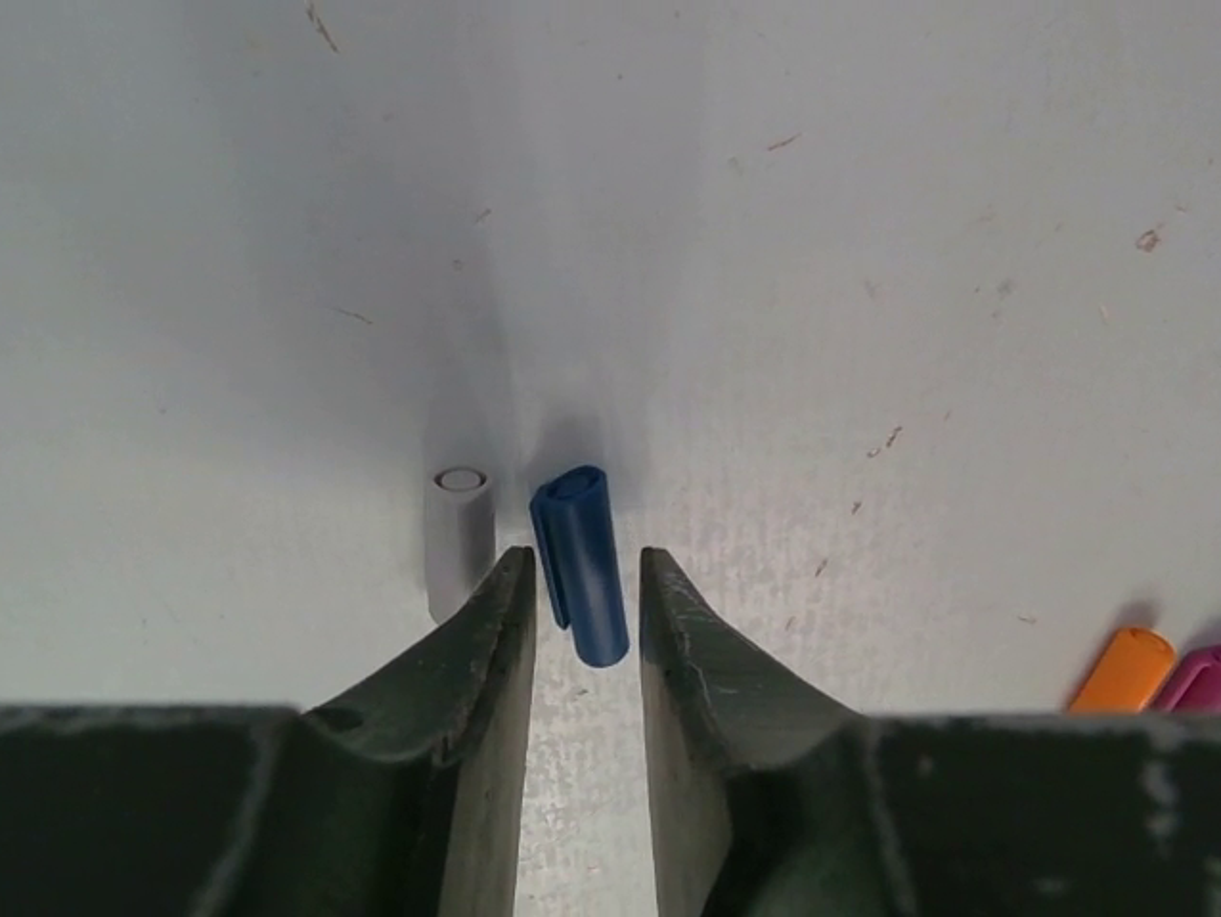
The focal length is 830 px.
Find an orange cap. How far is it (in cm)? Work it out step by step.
Location: (1122, 684)
Edges: (1098, 663), (1151, 696)
Size in the image = √((1151 − 1098)² + (696 − 663)²) = 62 px
Real size ≈ 1.4 cm
Distance = focal length × real size / size in the image = 830 × 1.4 / 62 = 18.7 cm
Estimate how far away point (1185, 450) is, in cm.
17.2
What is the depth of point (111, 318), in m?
0.127
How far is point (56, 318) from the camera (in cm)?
12.5
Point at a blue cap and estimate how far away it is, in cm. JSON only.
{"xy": [569, 508], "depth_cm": 14.5}
